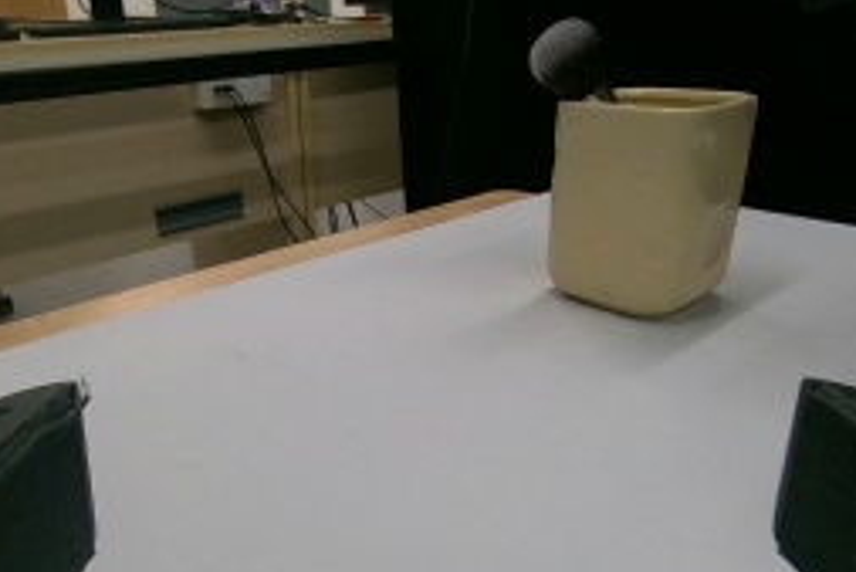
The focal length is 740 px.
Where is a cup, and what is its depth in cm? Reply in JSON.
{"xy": [654, 150], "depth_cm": 35.5}
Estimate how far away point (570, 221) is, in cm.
39.9
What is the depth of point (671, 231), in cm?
36.7
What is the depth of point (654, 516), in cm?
24.9
